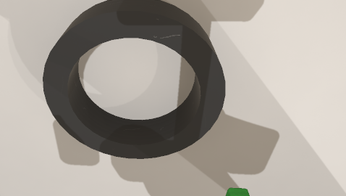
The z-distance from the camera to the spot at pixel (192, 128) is 160 millimetres.
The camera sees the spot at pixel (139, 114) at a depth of 183 millimetres.
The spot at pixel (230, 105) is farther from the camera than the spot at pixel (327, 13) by 37 millimetres.
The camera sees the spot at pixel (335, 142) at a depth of 209 millimetres.
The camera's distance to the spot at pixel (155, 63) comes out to 158 millimetres.
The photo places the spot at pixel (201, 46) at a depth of 126 millimetres.
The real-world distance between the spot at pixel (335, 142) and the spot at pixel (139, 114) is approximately 150 millimetres.
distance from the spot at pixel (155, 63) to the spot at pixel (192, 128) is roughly 46 millimetres
